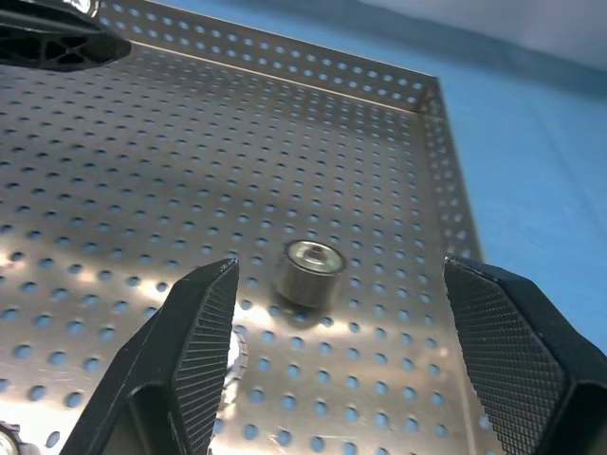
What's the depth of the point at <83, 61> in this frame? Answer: roughly 19.4 cm
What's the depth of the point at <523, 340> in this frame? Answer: roughly 6.8 cm
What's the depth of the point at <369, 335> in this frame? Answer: roughly 21.9 cm
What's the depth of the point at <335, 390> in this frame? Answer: roughly 19.3 cm
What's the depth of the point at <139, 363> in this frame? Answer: roughly 6.1 cm
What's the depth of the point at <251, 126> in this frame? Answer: roughly 33.8 cm
